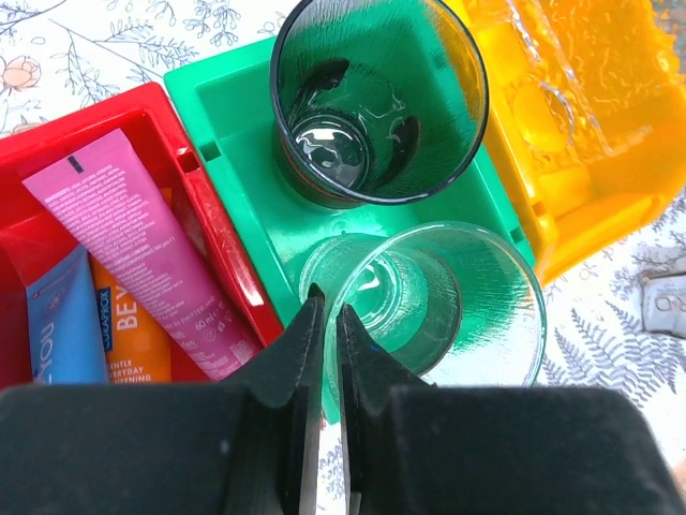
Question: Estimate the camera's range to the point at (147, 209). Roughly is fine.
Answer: approximately 0.18 metres

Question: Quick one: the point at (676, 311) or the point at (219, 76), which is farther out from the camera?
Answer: the point at (676, 311)

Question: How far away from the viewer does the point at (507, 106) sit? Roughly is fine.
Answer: approximately 0.20 metres

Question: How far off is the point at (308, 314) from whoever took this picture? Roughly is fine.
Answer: approximately 0.13 metres

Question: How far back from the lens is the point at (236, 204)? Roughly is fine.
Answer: approximately 0.17 metres

